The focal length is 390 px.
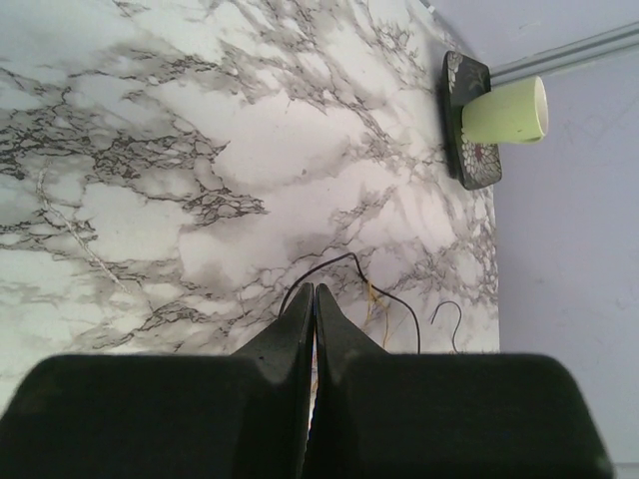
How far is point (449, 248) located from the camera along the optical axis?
55.3cm

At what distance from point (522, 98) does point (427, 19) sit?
0.558 feet

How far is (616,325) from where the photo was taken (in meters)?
0.664

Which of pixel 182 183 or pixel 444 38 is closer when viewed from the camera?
pixel 182 183

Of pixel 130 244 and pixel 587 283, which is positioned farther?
pixel 587 283

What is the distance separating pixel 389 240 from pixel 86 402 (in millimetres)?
409

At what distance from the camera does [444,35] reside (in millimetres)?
586

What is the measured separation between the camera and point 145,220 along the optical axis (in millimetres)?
223

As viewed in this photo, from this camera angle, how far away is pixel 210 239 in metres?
0.255

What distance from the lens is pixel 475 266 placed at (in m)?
0.627

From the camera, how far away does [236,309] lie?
26.8 cm

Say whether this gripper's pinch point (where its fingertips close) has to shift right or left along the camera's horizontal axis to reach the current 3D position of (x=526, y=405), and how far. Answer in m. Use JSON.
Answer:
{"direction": "right", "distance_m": 0.023}

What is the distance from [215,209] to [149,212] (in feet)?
0.148

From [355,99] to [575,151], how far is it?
54.1cm

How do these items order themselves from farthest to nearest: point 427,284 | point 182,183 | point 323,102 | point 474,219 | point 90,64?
point 474,219, point 427,284, point 323,102, point 182,183, point 90,64

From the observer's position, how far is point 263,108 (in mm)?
297

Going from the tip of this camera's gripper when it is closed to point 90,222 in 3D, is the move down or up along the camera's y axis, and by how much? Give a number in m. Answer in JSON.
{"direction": "up", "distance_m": 0.028}

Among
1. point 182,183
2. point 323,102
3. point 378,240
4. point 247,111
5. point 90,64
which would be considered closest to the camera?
point 90,64

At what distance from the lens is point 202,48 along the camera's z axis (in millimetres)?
258

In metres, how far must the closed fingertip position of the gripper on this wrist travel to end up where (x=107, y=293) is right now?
0.120

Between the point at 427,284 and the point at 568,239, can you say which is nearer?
the point at 427,284

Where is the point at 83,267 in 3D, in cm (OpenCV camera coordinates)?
(-12.0, 1.4, 19.7)

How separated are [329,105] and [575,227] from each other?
58.4 centimetres

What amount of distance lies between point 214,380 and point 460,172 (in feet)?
1.813

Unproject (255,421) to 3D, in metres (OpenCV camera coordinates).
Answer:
(-0.006, 0.018, 0.039)

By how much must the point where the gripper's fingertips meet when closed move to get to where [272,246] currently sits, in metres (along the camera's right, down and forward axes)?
(-0.029, -0.013, 0.147)

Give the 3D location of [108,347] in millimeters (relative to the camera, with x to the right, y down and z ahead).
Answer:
(-111, 56, 204)
